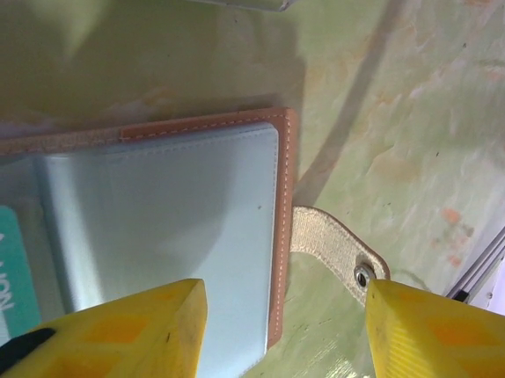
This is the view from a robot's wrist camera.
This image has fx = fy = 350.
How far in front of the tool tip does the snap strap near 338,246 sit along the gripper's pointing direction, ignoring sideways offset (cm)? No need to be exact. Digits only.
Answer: 3
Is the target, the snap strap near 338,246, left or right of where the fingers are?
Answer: right
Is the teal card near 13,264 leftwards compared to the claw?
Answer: yes
